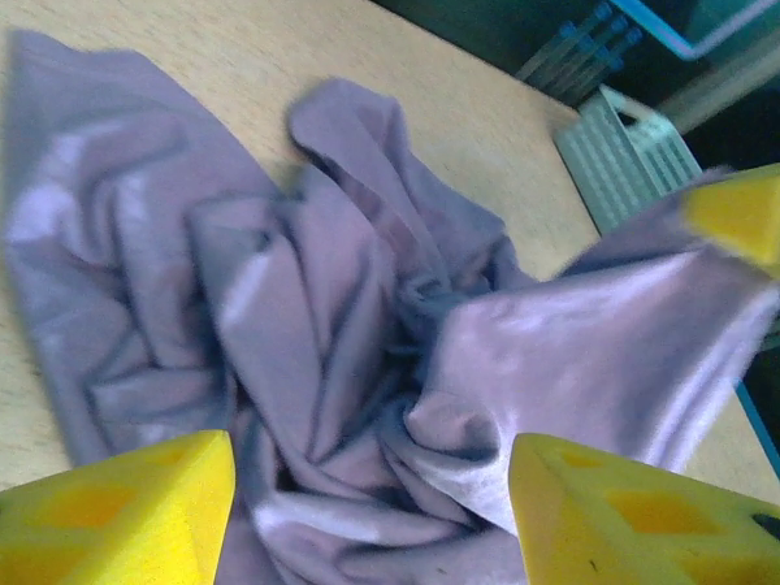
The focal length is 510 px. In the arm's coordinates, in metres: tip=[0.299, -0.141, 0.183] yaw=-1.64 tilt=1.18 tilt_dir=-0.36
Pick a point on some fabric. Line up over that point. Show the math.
Fabric: at (354, 321)
Spot straight below the gripper: (135, 546)
Gap right in the image ≈ 0.074 m
Gap up in the image ≈ 0.111 m
Image right, in the arm's axes = (cos(yaw), sin(yaw)) = (cos(-1.64), sin(-1.64)) = (-0.069, -0.998)
Image up, in the arm's axes = (-sin(yaw), cos(yaw)) = (0.998, -0.069)
Move = gap right × image right + gap up × image up = 0.074 × (-0.069, -0.998) + 0.111 × (0.998, -0.069) = (0.106, -0.082) m
New position = tip + move = (0.299, -0.141) + (0.106, -0.082) = (0.405, -0.223) m
Length of the move = √(0.106² + (-0.082)²) = 0.134 m
Lined up already (within 0.02 m)? 0.134 ≥ 0.02, so no
